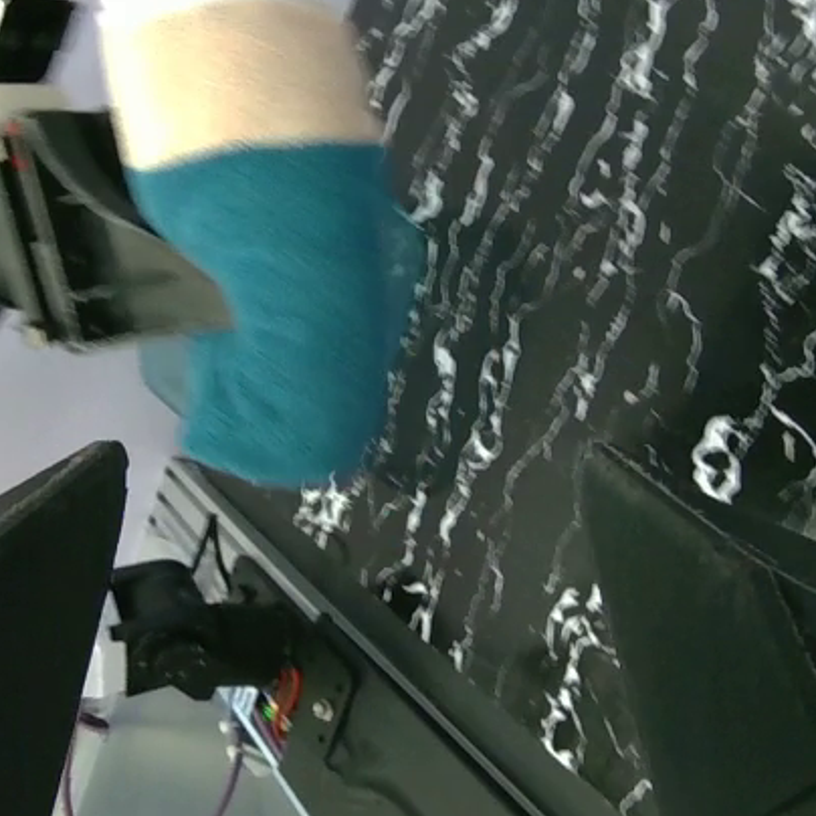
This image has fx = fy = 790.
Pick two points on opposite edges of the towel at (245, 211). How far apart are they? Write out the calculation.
Physical span ≈ 8.1 cm
Edges: (159, 230), (388, 181)
Apparent span = √((388 - 159)² + (230 - 181)²) = 234 px
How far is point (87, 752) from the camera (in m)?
0.864
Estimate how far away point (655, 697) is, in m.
0.113
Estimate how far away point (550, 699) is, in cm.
43.5
